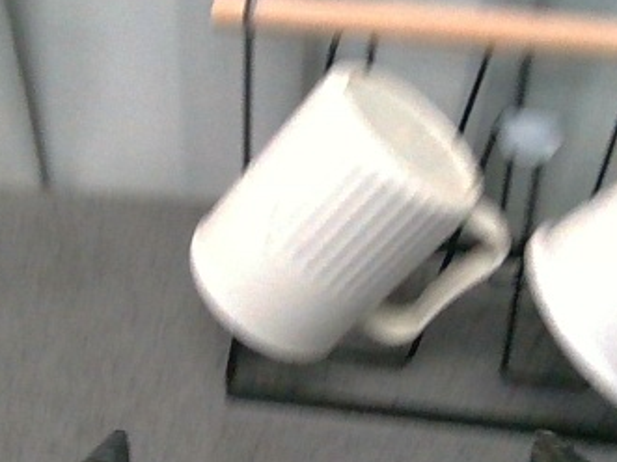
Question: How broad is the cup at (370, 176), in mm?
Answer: About 119 mm

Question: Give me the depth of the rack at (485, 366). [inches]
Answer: About 15 in

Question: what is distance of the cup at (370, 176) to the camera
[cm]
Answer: About 25 cm

